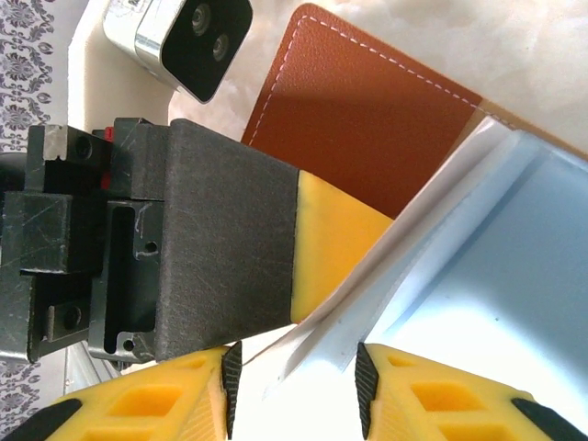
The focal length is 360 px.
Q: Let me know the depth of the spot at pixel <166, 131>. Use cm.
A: 9.5 cm
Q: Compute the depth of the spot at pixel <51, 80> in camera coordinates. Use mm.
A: 441 mm
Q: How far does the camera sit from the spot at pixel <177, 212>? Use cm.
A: 8.6 cm
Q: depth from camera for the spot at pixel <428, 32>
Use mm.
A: 133 mm
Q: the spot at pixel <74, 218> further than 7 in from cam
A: no
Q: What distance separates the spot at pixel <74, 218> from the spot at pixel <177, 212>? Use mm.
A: 26 mm
